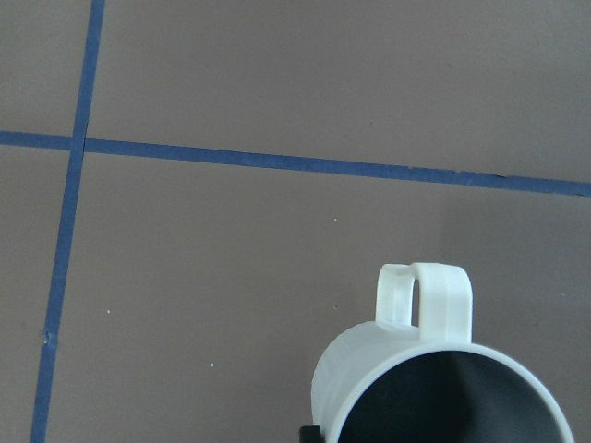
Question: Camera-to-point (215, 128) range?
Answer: Around 305 mm

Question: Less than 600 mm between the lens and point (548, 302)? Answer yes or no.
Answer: Yes

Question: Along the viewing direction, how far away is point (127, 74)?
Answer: Around 309 mm

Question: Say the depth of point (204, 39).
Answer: Around 312 mm

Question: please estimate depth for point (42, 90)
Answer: Around 307 mm

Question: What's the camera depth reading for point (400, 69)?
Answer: Around 311 mm

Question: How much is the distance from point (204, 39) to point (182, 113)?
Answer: Around 58 mm

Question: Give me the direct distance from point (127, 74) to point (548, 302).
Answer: Around 337 mm

